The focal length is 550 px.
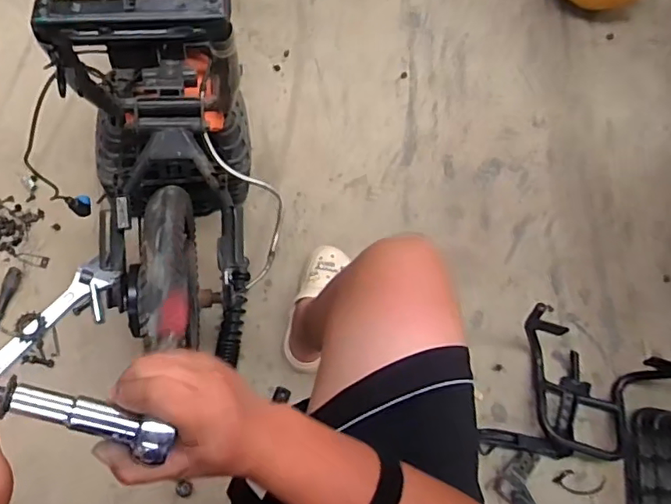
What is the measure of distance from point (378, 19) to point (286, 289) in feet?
2.752

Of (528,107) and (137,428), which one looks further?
(528,107)

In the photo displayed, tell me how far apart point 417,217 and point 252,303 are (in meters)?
0.424

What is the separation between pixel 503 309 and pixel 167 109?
2.631 ft

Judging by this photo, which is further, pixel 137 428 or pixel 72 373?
pixel 72 373

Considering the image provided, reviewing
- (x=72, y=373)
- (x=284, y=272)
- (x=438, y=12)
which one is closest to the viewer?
(x=72, y=373)

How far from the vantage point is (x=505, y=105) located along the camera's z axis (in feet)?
4.819

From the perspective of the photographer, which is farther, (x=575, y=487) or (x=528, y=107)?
(x=528, y=107)

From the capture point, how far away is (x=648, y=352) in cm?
129.2

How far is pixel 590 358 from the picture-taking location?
123.6 centimetres

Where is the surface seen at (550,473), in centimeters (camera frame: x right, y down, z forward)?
(39.0, 41.6, 110.7)

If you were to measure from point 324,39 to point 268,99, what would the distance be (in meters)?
0.263

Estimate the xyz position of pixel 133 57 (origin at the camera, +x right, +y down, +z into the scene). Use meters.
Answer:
(-0.231, -0.220, 0.593)

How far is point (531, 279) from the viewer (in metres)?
1.269

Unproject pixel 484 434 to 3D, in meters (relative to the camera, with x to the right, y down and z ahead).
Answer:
(0.274, 0.349, 1.114)

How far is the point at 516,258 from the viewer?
127.9 centimetres

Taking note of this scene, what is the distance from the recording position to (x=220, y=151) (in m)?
1.060

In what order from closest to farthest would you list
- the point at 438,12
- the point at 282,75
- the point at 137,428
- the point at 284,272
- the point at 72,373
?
the point at 137,428 < the point at 72,373 < the point at 284,272 < the point at 282,75 < the point at 438,12

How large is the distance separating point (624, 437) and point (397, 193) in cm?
66.0

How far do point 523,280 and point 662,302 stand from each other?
303mm

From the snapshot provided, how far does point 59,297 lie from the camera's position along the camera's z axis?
105.5cm

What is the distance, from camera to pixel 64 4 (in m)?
0.550

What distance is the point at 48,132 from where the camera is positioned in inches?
46.26
